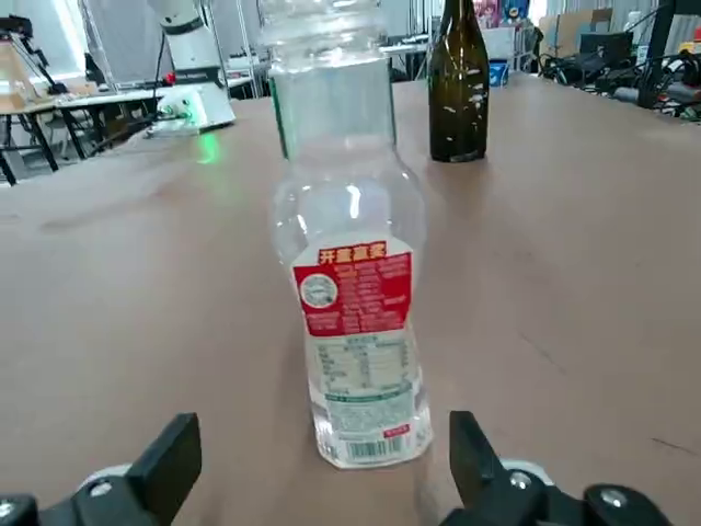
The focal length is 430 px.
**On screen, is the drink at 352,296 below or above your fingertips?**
Above.

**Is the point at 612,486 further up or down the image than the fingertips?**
Down.

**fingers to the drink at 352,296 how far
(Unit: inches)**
About 1.8 in.

